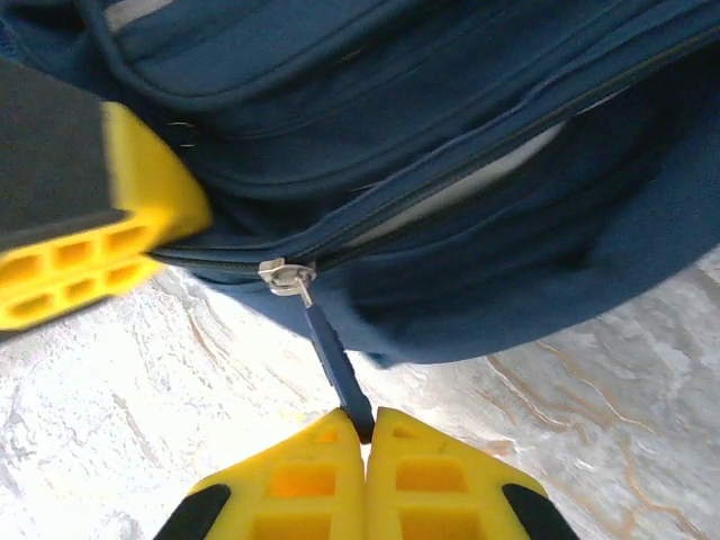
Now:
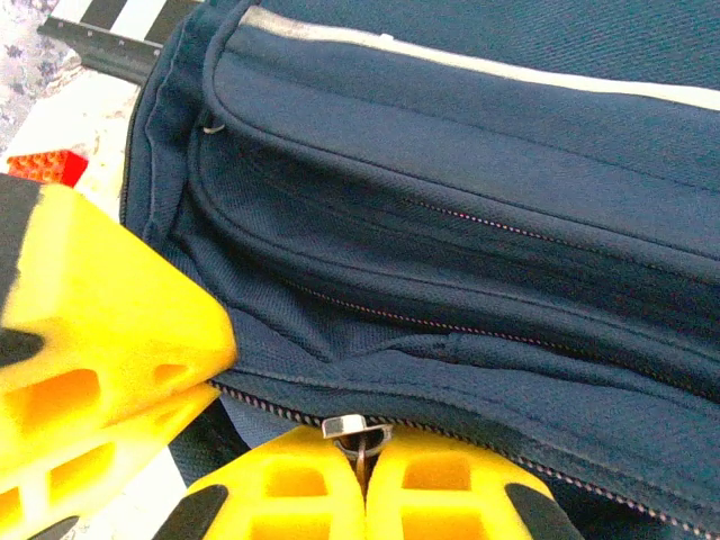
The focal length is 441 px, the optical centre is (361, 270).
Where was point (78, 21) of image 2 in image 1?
out of view
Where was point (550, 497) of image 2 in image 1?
on the gripper
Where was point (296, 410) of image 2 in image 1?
moved
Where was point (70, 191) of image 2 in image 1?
moved
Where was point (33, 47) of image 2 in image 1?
out of view
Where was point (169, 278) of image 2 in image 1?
moved
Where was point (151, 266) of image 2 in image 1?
moved
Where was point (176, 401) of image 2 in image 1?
moved
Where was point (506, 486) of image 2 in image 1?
on the gripper
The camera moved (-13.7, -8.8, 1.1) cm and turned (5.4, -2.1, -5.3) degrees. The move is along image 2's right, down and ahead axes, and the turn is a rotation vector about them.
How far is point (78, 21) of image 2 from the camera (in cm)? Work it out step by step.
Match in image 1: out of view, so can't triangulate
Depth ≈ 34.6 cm
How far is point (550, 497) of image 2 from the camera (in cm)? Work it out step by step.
Match in image 1: it moves with the camera, so can't triangulate
Depth ≈ 6.0 cm
